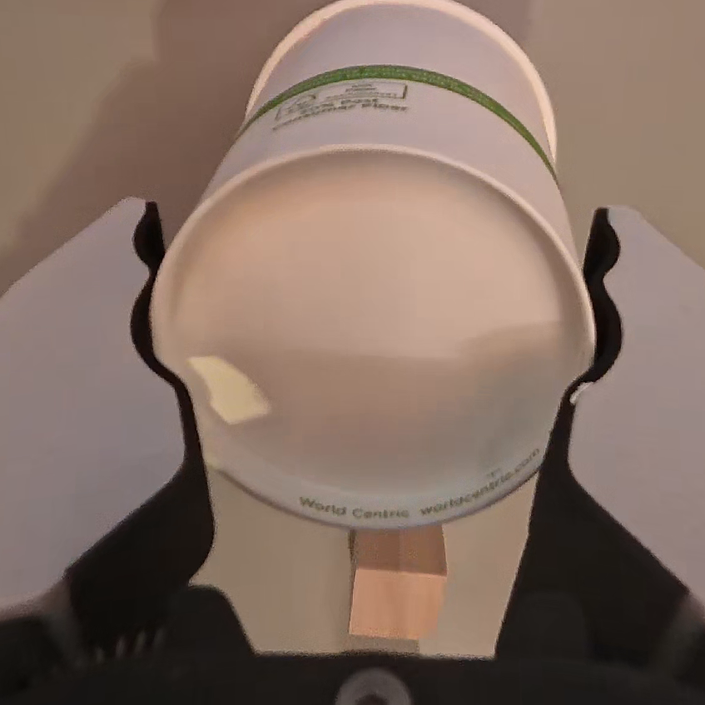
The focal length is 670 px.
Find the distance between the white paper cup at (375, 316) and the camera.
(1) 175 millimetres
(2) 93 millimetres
2
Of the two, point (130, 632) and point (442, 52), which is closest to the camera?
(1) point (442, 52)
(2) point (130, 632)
2
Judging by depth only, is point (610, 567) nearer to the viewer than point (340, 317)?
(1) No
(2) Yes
2
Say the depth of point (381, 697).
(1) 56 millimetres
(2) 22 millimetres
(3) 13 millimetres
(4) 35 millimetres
1
